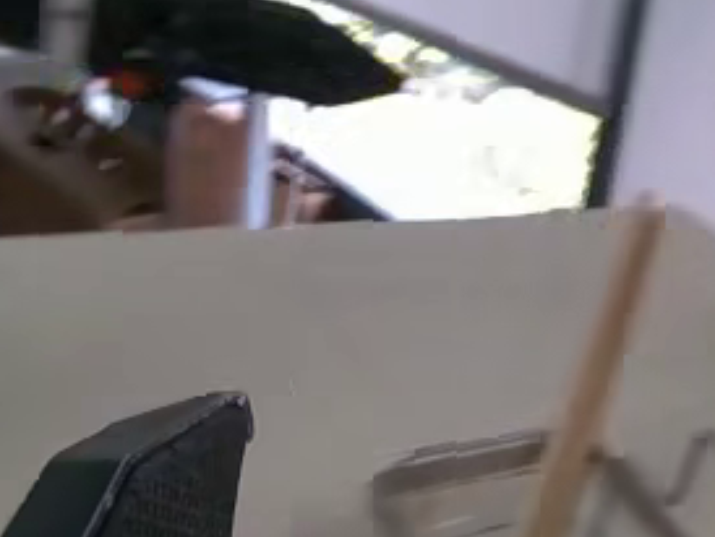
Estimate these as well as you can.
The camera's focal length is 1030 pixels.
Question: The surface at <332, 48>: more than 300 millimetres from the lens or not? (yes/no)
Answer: yes

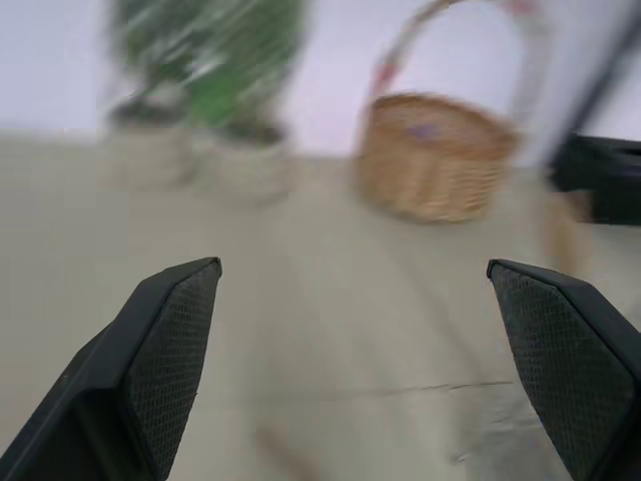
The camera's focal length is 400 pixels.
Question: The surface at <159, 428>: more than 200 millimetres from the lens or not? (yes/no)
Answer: no

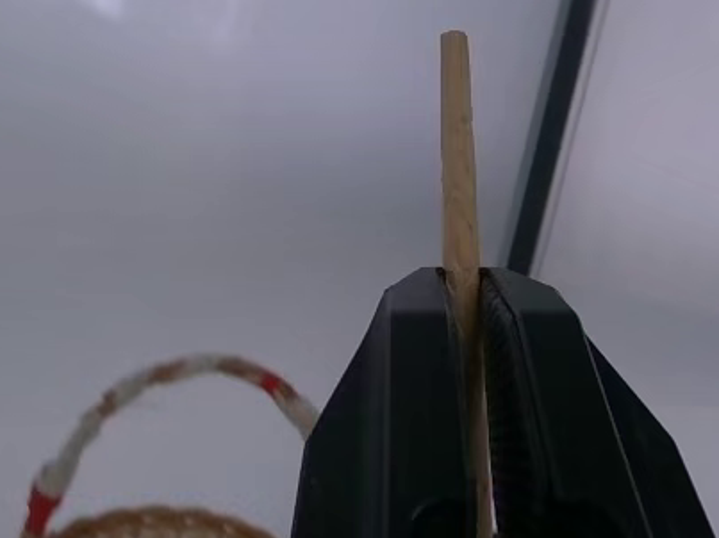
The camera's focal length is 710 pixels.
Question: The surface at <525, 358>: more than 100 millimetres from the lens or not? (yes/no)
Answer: no

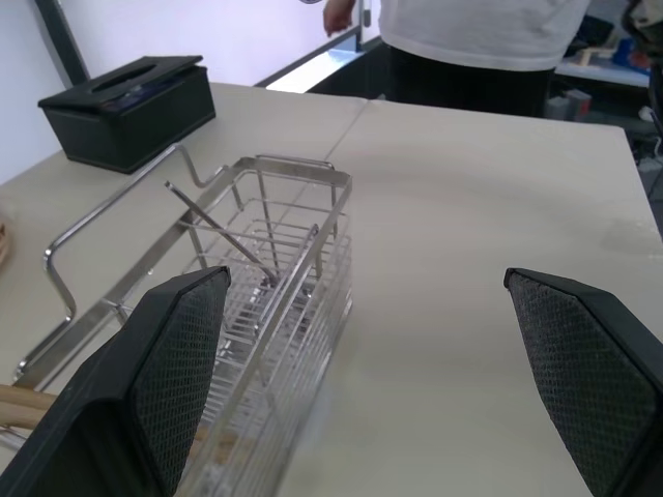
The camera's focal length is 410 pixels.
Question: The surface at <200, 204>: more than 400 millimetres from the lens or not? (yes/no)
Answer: no

